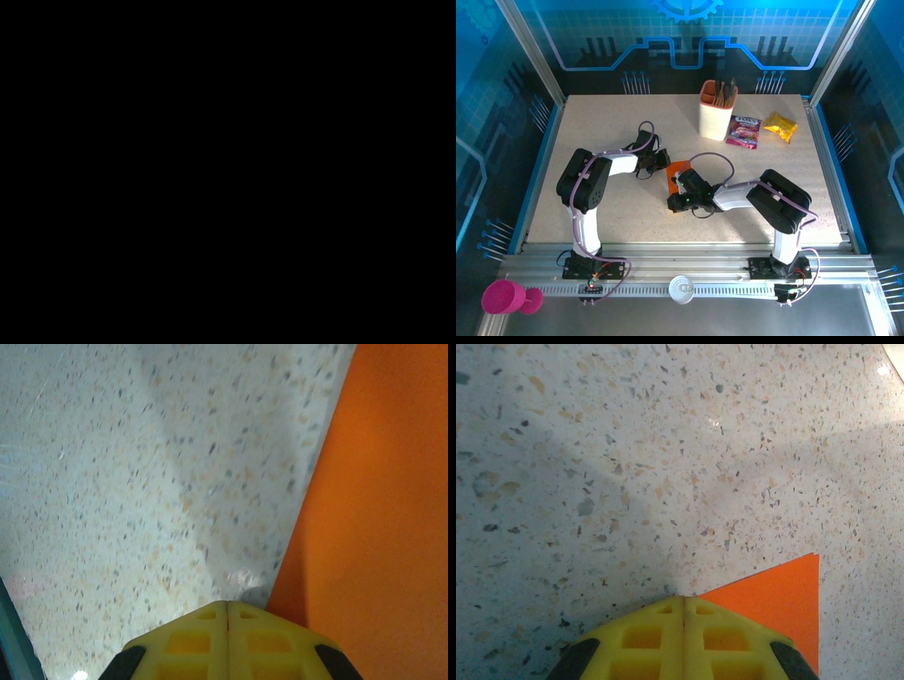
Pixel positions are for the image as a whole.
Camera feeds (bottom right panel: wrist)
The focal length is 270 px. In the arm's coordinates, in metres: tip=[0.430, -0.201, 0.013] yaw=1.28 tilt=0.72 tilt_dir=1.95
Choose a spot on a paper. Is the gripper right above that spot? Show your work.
Paper: pixel (779, 599)
Going straight down, the gripper lands at: (679, 609)
Gap right in the image ≈ 0.054 m
Gap up in the image ≈ -0.008 m (measured parallel to the ground, though from here the point appears above the landing spot)
Image right, in the arm's axes = (cos(yaw), sin(yaw)) = (cos(1.28), sin(1.28)) = (0.287, 0.958)
Image up, in the arm's axes = (-sin(yaw), cos(yaw)) = (-0.958, 0.287)
Move = gap right · image right + gap up · image up = 0.054 · (0.287, 0.958) + (-0.008) · (-0.958, 0.287) = (0.023, 0.049) m
New position = tip + move = (0.430, -0.201) + (0.023, 0.049) = (0.453, -0.152) m
Length of the move = √(0.023² + 0.049²) = 0.054 m
Lined up (within 0.02 m)? 0.054 ≥ 0.02, so no
